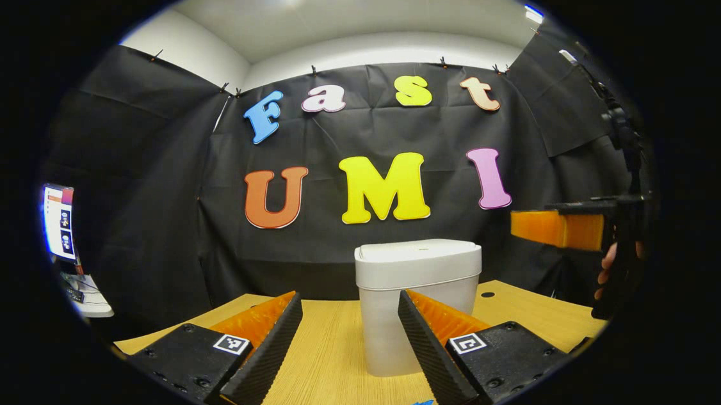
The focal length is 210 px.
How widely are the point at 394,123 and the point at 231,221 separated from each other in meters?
0.85

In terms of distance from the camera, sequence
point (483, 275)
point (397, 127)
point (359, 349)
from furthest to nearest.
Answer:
point (397, 127) → point (483, 275) → point (359, 349)

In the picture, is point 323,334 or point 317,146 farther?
point 317,146

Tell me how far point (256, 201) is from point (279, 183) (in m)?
0.13

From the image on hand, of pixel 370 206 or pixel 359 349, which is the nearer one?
pixel 359 349

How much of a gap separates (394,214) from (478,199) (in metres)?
0.34

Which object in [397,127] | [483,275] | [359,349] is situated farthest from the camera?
[397,127]

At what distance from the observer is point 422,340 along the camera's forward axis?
0.09m

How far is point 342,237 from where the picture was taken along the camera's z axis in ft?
2.39

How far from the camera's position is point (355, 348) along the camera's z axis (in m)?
0.34

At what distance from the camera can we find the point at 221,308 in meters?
0.48

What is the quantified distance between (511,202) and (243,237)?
1115 mm

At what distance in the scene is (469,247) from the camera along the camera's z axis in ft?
0.80

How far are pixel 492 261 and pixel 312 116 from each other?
1.04 meters

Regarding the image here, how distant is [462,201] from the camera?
0.72 metres

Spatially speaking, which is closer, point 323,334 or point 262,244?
point 323,334

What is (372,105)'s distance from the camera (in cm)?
84.3

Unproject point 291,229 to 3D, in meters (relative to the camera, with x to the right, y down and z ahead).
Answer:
(-0.264, 0.115, 0.740)

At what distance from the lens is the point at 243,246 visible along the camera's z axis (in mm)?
727

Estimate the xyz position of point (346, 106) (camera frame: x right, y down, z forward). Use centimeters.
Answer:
(-6.0, -50.4, 85.0)

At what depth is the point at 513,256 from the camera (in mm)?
632

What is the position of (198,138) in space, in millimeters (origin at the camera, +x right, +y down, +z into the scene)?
(-792, -369, 724)

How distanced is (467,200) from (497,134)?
1.368 feet
